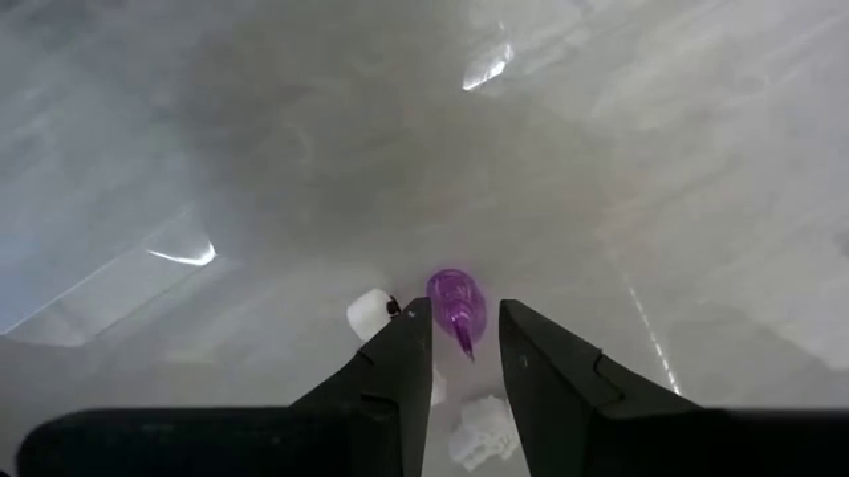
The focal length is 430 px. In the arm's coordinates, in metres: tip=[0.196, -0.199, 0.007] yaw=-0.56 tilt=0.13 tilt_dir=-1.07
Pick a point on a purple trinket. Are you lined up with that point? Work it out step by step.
Purple trinket: at (455, 298)
Going straight down, the gripper lands at: (459, 293)
Gap right in the picture ≈ -0.002 m
Gap up in the picture ≈ -0.001 m
Picture right, in the arm's axes = (cos(yaw), sin(yaw)) = (cos(-0.56), sin(-0.56)) = (0.847, -0.531)
Picture up, in the arm's axes = (-sin(yaw), cos(yaw)) = (0.531, 0.847)
Move = gap right × picture right + gap up × picture up = -0.002 × (0.847, -0.531) + (-0.001) × (0.531, 0.847) = (-0.002, 0.000) m
Target = tip + move = (0.196, -0.199) + (-0.002, 0.000) = (0.194, -0.199) m
Distance to move = √((-0.002)² + 0.000²) = 0.002 m
Lined up (within 0.02 m)? 0.002 < 0.02, so yes
